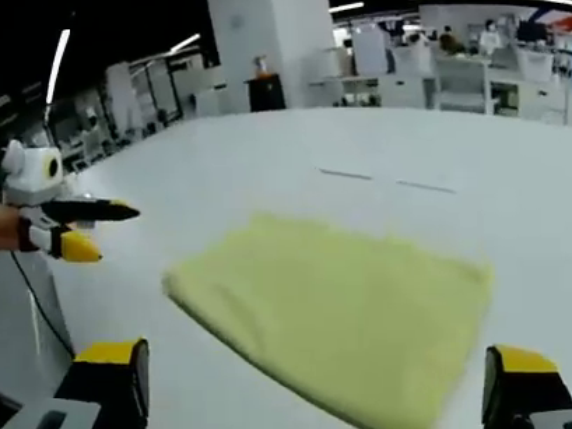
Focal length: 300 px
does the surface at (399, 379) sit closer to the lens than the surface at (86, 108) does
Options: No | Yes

Yes

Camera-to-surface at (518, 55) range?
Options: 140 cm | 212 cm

140 cm

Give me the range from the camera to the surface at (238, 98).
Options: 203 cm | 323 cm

323 cm

